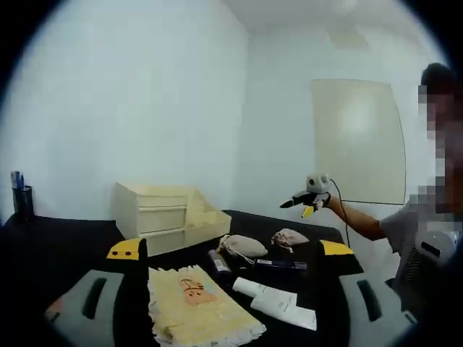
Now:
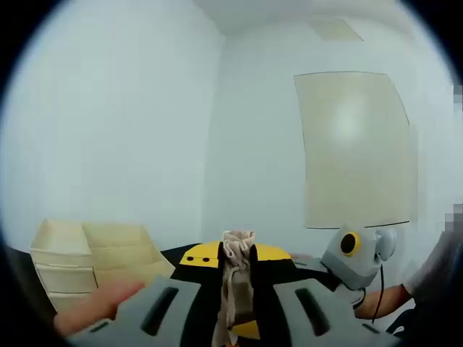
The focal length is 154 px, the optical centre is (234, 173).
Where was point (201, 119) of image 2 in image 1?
[235, 108]
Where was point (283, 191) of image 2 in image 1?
[299, 169]
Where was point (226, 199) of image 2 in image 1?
[253, 173]
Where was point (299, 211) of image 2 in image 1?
hidden
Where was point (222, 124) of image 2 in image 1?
[252, 114]
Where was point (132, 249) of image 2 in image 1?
[191, 203]
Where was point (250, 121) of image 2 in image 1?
[275, 113]
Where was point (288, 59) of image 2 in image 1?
[308, 64]
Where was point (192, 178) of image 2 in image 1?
[227, 155]
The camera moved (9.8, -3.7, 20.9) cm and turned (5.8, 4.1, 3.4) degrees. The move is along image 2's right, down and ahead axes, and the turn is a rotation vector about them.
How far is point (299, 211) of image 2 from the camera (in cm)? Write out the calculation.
Match in image 1: hidden, so can't triangulate
Depth by eye ≈ 57.9 cm
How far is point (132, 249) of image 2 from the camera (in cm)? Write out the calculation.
Match in image 1: (191, 203)
Lens distortion: too large to triangulate
Depth by eye ≈ 32.4 cm
